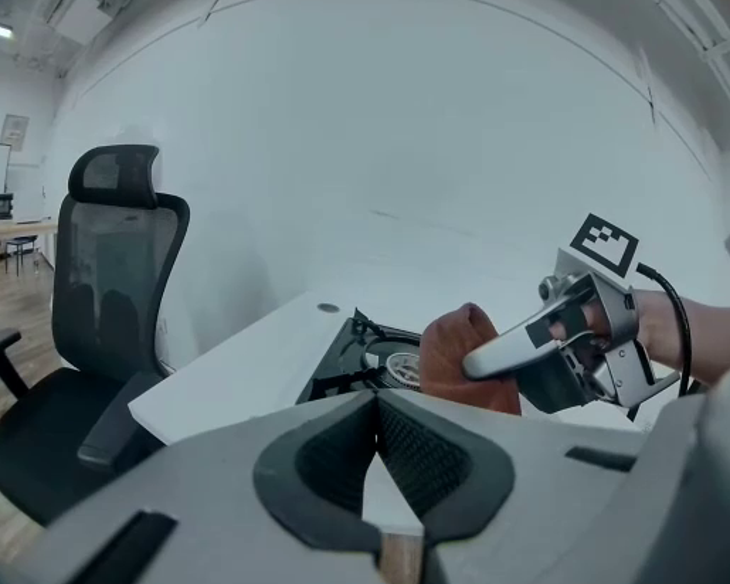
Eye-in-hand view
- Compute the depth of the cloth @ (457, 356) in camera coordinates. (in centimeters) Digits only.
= 18
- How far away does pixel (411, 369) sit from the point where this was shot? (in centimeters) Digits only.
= 26
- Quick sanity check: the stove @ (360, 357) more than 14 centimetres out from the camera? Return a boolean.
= True
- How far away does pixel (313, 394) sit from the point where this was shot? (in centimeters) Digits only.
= 17
